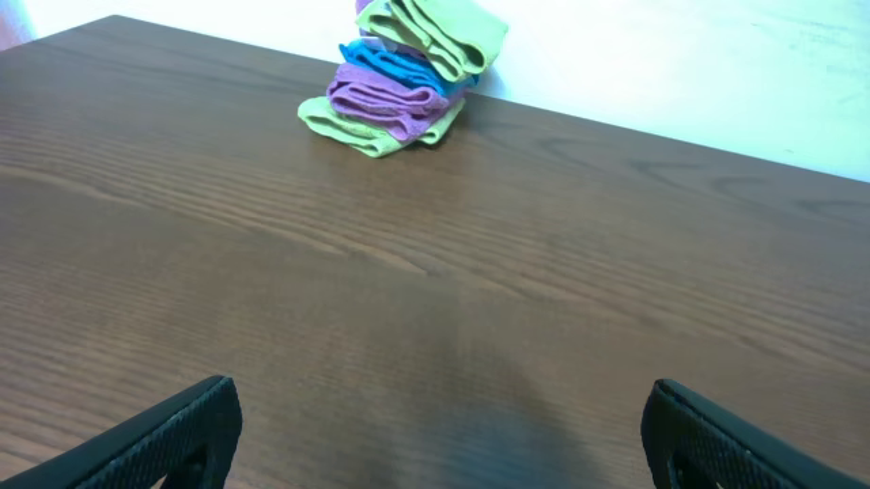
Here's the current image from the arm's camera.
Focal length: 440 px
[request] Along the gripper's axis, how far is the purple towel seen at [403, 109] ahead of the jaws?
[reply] 36.9 cm
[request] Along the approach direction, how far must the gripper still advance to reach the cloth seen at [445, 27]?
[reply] 38.0 cm
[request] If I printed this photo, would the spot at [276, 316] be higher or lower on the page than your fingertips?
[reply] higher
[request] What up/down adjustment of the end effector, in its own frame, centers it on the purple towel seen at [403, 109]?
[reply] up 0.3 cm
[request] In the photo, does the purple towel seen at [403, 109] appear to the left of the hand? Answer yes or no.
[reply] yes
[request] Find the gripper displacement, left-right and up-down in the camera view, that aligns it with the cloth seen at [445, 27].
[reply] right 0.6 cm / up 7.4 cm
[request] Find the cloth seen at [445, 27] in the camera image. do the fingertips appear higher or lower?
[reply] lower
